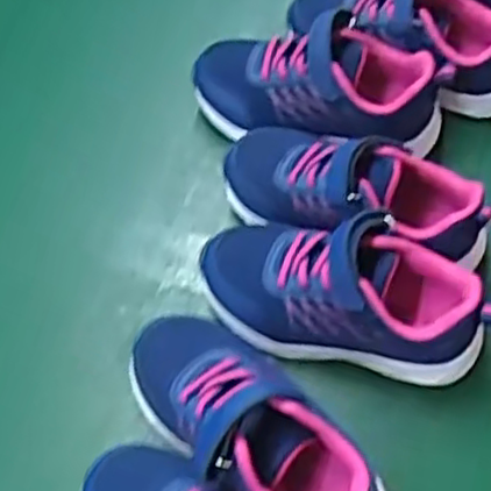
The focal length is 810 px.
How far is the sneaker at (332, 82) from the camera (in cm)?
54.0
